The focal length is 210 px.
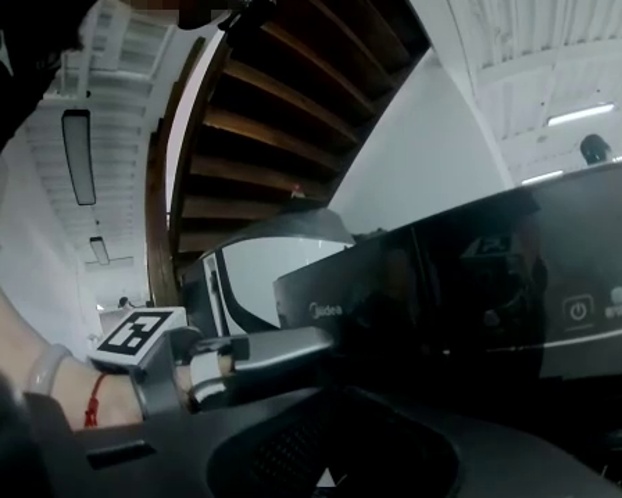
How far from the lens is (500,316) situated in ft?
0.282

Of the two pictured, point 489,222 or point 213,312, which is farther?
point 213,312

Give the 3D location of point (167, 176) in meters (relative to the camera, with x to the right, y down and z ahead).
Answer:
(-1.091, -0.568, 1.469)

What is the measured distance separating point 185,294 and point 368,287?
31.55 inches

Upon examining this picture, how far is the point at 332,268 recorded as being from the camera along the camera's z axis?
0.557ft

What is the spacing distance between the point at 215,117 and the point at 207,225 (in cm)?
73.4

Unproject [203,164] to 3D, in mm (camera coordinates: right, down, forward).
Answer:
(-638, -509, 1190)

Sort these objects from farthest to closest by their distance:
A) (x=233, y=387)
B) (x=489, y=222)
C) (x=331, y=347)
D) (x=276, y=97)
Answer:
(x=276, y=97) > (x=331, y=347) > (x=233, y=387) > (x=489, y=222)

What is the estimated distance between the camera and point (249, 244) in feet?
1.879

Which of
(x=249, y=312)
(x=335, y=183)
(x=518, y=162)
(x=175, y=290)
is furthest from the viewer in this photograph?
(x=518, y=162)

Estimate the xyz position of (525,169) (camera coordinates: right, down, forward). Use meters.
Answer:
(4.855, -2.112, 3.368)

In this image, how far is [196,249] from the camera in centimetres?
145.2

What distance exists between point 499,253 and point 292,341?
0.151 meters

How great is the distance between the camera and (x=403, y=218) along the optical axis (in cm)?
156.9

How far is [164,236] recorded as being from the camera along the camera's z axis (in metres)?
1.371

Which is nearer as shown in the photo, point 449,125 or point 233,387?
point 233,387

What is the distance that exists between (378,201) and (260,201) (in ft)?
3.125

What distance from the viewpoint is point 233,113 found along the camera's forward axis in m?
1.142

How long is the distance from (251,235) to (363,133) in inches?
63.27

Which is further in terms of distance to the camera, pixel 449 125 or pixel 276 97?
pixel 449 125

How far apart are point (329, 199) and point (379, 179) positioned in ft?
1.631

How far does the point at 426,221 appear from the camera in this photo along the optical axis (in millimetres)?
131

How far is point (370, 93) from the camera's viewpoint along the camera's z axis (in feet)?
5.108
